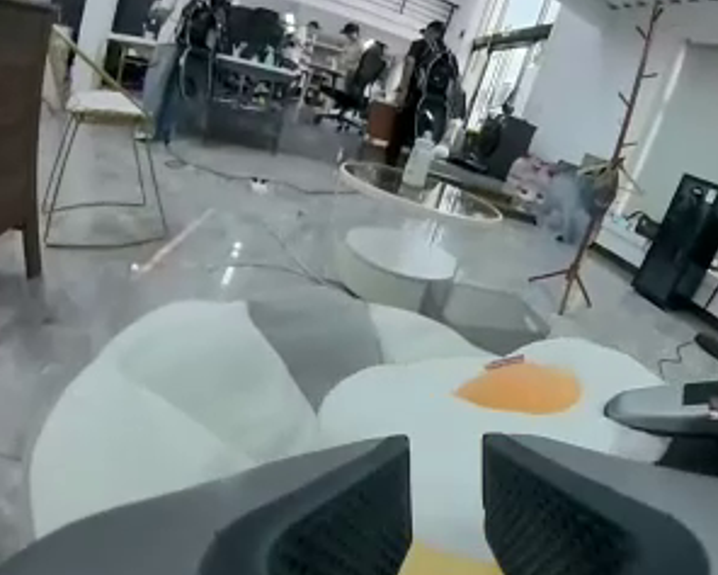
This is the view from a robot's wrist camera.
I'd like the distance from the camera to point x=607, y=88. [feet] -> 10.8 feet
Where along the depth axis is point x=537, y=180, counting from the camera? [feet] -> 12.2 feet
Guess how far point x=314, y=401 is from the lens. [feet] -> 1.9 feet
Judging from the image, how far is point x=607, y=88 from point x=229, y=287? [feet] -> 15.0 feet
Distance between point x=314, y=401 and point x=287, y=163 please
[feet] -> 9.7 feet
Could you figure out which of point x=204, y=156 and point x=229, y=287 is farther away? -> Point x=204, y=156
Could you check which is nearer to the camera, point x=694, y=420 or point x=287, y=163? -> Point x=694, y=420
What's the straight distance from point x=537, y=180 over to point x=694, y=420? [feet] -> 13.8 feet
